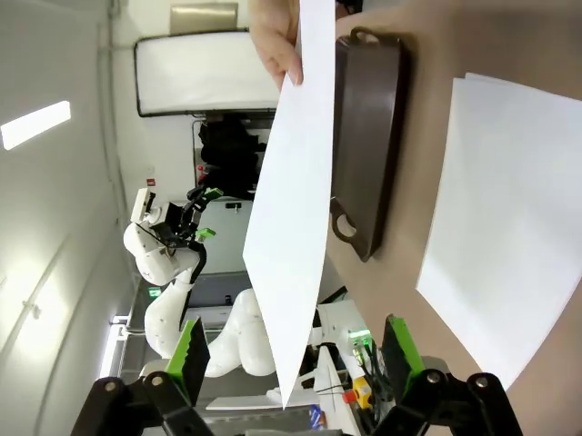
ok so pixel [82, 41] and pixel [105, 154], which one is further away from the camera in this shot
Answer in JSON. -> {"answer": "pixel [105, 154]"}
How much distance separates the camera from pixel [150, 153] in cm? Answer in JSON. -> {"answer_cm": 392}
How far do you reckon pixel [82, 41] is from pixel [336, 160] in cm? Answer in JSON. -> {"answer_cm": 341}
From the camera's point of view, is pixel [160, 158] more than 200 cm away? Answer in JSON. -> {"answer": true}
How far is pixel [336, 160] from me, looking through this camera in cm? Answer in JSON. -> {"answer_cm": 75}
